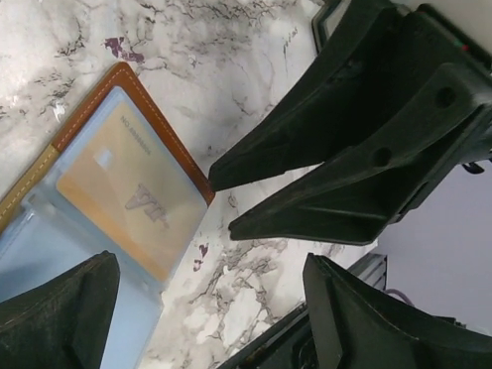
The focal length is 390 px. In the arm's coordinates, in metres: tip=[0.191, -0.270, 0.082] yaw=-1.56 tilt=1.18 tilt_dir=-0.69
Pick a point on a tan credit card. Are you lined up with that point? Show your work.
Tan credit card: at (126, 182)
Going straight down, the gripper lands at: (102, 247)
Error right in the picture ~ 0.014 m
Error up in the picture ~ 0.031 m
Picture right, in the arm's axes = (cos(yaw), sin(yaw)) = (cos(-1.56), sin(-1.56)) = (0.011, -1.000)
Picture up, in the arm's axes = (-sin(yaw), cos(yaw)) = (1.000, 0.011)
Move = error right * picture right + error up * picture up = 0.014 * (0.011, -1.000) + 0.031 * (1.000, 0.011) = (0.031, -0.014) m
New position = tip + move = (0.191, -0.270) + (0.031, -0.014) = (0.222, -0.284) m
Length of the move = sqrt(0.031**2 + (-0.014)**2) = 0.034 m
Lined up (within 0.02 m)? 0.034 >= 0.02, so no
